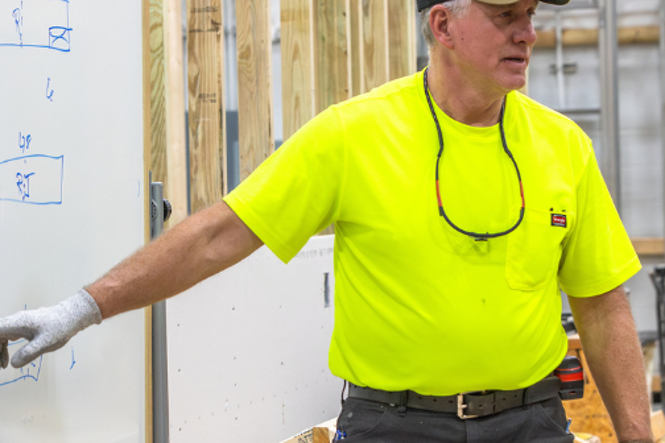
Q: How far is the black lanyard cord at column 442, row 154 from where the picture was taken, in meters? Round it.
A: Approx. 2.56 meters.
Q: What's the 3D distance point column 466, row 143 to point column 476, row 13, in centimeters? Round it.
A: Approx. 25 centimeters.
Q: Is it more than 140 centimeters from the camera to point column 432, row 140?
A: Yep.
